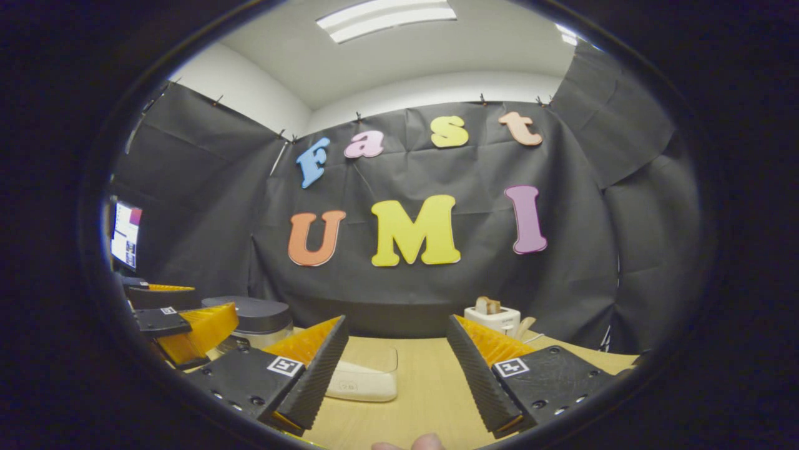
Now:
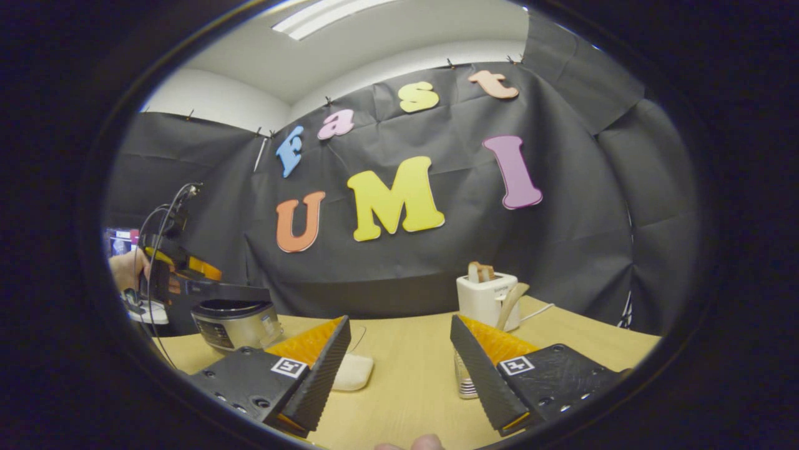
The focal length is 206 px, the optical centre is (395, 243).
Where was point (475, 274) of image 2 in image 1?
[484, 306]
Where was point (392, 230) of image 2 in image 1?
[410, 260]
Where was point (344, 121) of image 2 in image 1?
[373, 143]
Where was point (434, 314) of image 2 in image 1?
[437, 339]
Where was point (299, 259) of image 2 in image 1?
[311, 273]
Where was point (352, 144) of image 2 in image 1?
[380, 169]
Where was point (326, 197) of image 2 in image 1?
[346, 218]
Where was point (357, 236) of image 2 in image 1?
[375, 261]
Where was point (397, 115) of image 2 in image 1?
[427, 147]
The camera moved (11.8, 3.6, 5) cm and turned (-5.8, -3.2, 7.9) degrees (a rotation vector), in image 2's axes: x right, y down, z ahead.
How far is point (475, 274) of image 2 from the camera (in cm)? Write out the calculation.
Match in image 1: (484, 306)
Lens distortion: too large to triangulate
Depth by eye ≈ 53.8 cm
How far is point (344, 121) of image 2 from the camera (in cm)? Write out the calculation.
Match in image 1: (373, 143)
Lens distortion: too large to triangulate
Depth by eye ≈ 90.4 cm
